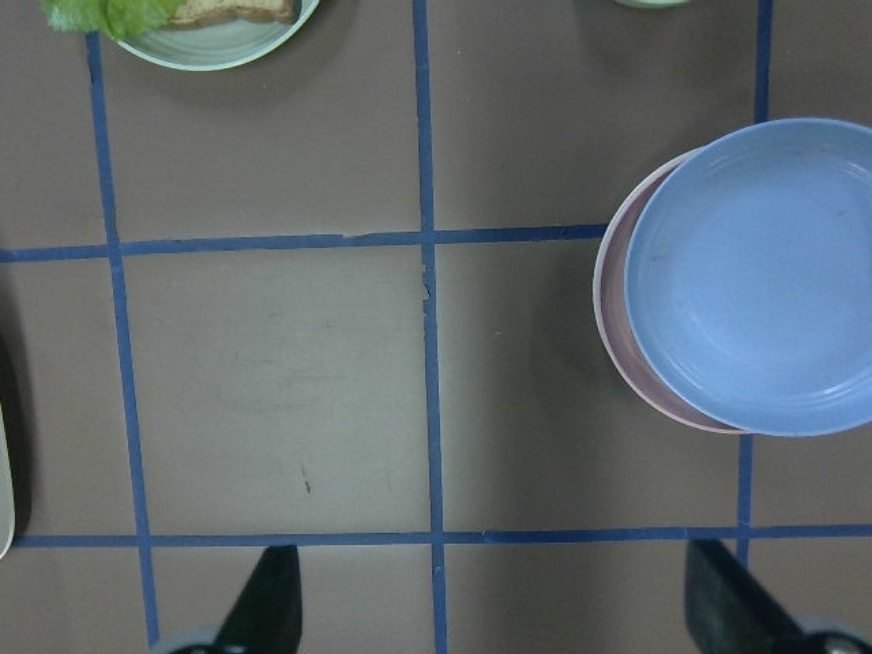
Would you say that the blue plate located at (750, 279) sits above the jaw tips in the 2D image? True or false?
True.

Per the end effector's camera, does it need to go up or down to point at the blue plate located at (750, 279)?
Should be up.

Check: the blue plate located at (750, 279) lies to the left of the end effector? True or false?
False

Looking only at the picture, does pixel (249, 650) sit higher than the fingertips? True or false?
False.

